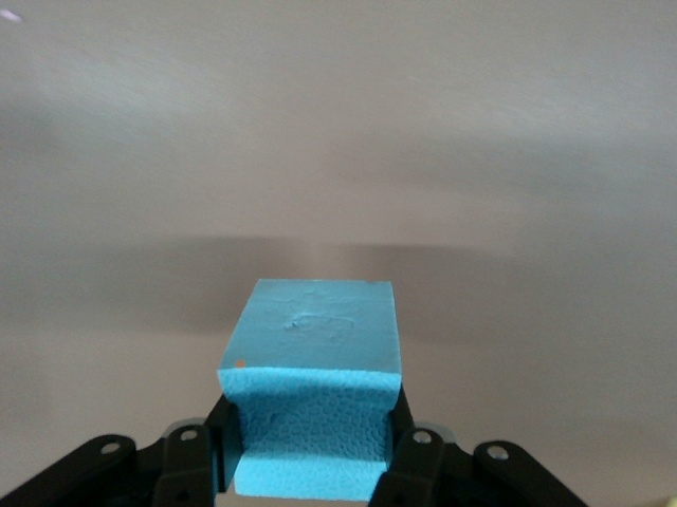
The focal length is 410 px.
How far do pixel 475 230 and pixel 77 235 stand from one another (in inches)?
10.48

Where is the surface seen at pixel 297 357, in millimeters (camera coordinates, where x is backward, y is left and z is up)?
(-129, 14, -31)

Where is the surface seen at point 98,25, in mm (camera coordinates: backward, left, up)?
(-234, 140, 134)

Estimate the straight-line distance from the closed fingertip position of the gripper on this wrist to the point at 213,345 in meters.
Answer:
0.158

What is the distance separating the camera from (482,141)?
260 mm

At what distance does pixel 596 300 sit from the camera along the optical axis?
0.973ft

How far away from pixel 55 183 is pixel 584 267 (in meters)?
0.360

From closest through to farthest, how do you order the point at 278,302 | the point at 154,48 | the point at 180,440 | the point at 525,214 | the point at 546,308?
1. the point at 180,440
2. the point at 278,302
3. the point at 154,48
4. the point at 525,214
5. the point at 546,308

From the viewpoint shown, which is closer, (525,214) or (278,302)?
(278,302)

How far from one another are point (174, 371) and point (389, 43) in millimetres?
268

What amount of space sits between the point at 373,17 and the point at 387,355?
0.201 metres

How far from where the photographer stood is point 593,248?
0.933ft

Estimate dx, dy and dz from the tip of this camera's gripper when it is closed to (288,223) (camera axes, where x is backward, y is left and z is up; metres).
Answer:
(-0.108, 0.025, 0.085)

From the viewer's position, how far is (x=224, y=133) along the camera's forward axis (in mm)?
254

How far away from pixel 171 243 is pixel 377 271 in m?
0.140

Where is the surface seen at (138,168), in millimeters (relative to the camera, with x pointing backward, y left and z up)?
(-258, 129, 57)

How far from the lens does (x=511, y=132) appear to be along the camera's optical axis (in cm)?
25.9

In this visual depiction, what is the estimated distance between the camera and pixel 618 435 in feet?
1.099

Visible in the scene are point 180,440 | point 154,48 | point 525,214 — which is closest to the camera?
point 180,440

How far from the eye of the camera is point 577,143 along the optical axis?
0.262m

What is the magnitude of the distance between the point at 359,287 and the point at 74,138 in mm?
211

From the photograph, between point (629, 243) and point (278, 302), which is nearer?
point (278, 302)

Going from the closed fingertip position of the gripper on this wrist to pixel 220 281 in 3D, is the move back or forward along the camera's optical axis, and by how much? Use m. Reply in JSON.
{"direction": "forward", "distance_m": 0.119}

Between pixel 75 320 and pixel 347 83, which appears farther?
pixel 75 320

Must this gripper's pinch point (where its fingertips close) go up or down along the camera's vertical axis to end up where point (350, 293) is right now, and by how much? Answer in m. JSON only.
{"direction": "up", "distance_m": 0.048}

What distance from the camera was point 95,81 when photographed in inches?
9.54

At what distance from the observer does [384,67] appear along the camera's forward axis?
24.5 centimetres
